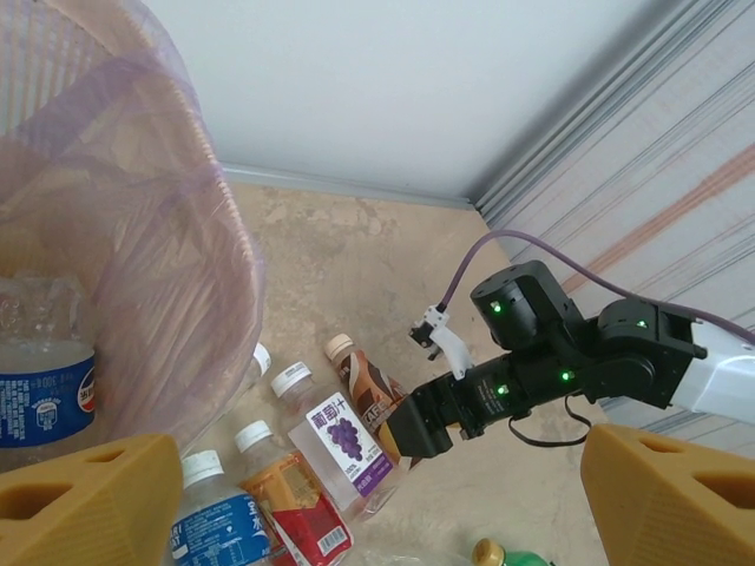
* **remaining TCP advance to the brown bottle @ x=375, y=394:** 0.32 metres
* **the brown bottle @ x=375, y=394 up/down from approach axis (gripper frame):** down by 0.25 metres
